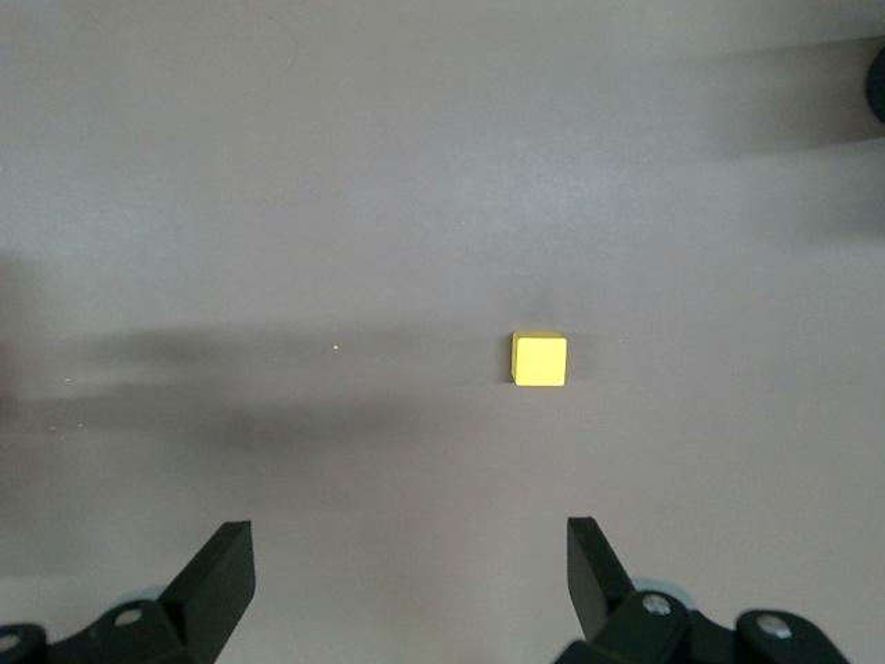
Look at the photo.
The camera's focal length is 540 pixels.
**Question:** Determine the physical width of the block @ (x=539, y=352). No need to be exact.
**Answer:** 5cm.

